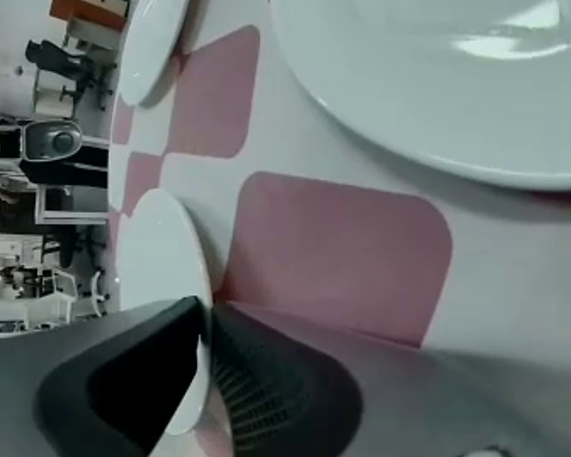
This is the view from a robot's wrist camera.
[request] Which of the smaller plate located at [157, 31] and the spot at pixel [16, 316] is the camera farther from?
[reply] The spot at pixel [16, 316].
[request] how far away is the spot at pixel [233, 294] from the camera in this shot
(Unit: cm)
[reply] 12.1 cm.
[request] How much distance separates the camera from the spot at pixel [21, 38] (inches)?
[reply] 63.5 in.
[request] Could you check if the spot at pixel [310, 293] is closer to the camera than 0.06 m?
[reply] No.
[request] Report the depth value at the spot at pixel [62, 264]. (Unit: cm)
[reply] 215.5 cm.
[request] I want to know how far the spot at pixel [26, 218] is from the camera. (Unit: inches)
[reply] 73.2 in.
